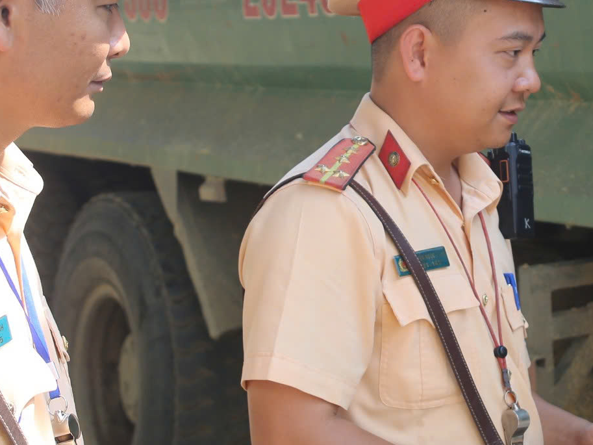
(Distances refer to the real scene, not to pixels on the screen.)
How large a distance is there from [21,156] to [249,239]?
0.34m

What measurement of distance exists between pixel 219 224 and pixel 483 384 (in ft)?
8.20

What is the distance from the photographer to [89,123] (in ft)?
16.5

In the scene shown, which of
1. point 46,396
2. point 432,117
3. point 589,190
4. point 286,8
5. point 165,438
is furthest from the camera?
point 165,438

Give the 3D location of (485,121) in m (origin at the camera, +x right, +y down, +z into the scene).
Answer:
(0.27, -0.15, 2.00)

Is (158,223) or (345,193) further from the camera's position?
(158,223)

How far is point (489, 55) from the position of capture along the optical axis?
6.52ft

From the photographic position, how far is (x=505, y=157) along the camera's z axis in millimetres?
2478

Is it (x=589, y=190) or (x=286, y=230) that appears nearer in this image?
(x=286, y=230)

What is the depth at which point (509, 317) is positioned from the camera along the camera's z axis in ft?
6.85

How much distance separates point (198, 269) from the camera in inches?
173

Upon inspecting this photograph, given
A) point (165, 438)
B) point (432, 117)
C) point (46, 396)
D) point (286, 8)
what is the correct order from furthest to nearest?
1. point (165, 438)
2. point (286, 8)
3. point (432, 117)
4. point (46, 396)

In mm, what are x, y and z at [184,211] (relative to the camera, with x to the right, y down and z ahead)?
(-345, -36, 4455)

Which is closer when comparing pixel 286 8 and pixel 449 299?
pixel 449 299

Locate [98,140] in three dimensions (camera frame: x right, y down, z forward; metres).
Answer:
(-0.67, -0.28, 4.93)

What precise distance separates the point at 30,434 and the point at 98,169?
3861 millimetres

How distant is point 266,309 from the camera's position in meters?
1.87

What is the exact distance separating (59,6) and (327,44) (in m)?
2.12

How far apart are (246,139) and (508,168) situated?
5.66 feet

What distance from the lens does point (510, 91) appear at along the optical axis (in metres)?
2.00

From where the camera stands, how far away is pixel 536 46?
2089 mm

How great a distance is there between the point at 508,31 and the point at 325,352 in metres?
0.54

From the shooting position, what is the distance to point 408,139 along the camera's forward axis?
2.01 meters
